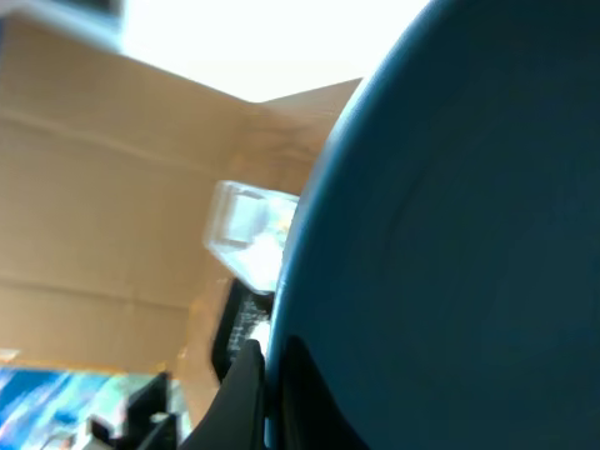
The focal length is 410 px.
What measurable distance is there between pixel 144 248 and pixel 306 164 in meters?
0.55

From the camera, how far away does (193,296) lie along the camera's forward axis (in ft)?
3.67

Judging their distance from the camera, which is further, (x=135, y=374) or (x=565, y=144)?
(x=135, y=374)

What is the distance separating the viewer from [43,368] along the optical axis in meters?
0.99

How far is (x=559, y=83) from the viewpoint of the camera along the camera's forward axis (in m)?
0.12

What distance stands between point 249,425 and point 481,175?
9.6 centimetres

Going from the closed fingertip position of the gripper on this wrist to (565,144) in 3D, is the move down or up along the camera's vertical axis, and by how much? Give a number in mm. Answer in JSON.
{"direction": "up", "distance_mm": 58}

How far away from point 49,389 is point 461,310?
121.2 centimetres

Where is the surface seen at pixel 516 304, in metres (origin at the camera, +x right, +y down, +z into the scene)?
(0.069, 0.025, 0.135)

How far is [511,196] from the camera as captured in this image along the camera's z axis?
125 millimetres

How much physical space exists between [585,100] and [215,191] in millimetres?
1014

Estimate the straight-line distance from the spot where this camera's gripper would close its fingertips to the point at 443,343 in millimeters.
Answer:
62

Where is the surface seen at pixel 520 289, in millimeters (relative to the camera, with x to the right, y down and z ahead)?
(69, 20, 134)

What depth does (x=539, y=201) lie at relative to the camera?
0.13m

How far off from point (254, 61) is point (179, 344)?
80.3cm

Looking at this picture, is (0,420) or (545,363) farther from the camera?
(0,420)

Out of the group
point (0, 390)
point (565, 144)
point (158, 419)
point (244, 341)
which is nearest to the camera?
point (565, 144)

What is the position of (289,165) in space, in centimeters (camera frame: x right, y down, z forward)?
(-2.2, -11.4, 78.2)

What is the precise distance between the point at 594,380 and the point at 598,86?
98mm

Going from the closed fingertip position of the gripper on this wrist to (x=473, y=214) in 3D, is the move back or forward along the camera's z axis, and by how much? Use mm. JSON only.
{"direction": "forward", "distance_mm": 28}

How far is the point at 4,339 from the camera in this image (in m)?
0.93

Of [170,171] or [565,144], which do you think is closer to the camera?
[565,144]

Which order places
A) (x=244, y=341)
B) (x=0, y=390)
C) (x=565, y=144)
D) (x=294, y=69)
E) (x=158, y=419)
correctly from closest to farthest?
(x=565, y=144), (x=158, y=419), (x=294, y=69), (x=244, y=341), (x=0, y=390)

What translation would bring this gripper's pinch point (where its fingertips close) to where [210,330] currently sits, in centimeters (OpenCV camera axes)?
(-20.8, 21.9, 86.7)

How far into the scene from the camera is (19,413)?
1.00m

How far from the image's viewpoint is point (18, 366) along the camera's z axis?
0.96m

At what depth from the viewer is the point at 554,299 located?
139 millimetres
